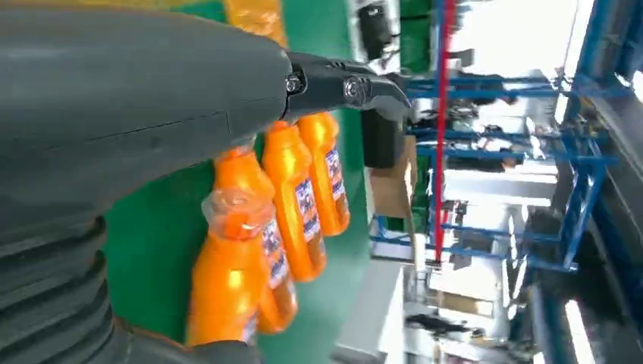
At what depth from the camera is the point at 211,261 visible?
1.124 ft

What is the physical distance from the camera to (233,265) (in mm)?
343

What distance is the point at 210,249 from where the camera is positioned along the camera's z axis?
13.69 inches

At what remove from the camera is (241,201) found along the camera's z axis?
0.363m

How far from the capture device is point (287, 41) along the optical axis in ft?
1.765

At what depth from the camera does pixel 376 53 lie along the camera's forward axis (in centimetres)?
88.2

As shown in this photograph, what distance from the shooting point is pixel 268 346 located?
0.517 metres
